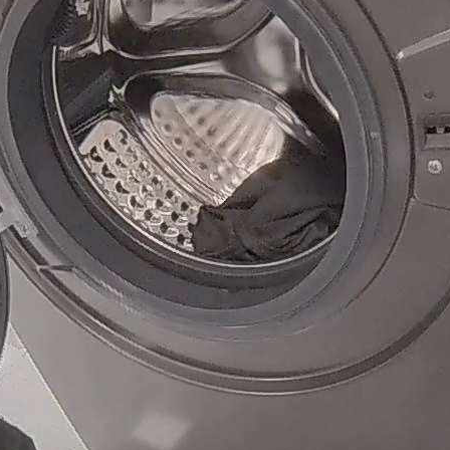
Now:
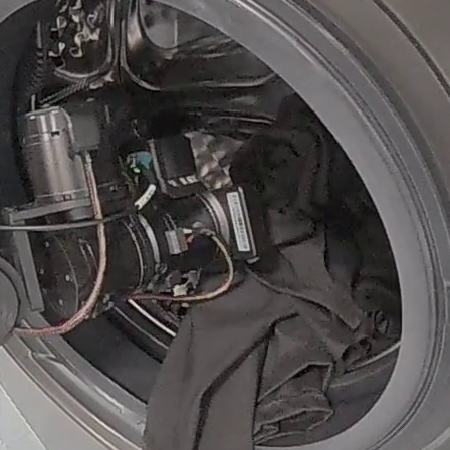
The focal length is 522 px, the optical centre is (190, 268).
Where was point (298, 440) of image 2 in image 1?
[273, 299]
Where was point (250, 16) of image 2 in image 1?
out of view
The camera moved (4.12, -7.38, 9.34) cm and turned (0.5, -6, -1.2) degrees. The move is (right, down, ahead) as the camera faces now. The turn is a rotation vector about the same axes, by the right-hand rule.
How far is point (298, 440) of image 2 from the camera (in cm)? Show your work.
Same point in image 1: (273, 299)
Lens distortion: too large to triangulate
Depth: about 30.0 cm
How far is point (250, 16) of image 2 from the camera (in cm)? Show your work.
Same point in image 1: out of view, so can't triangulate
Depth: about 15.8 cm
